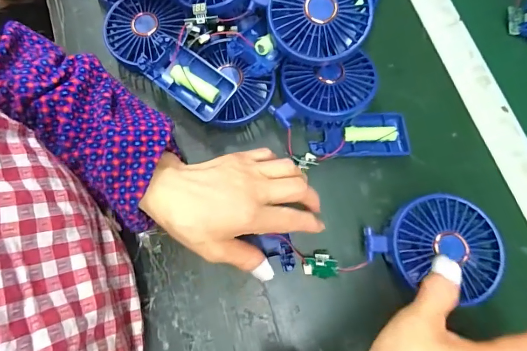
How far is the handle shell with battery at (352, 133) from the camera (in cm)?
36.5
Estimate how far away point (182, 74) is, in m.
0.34
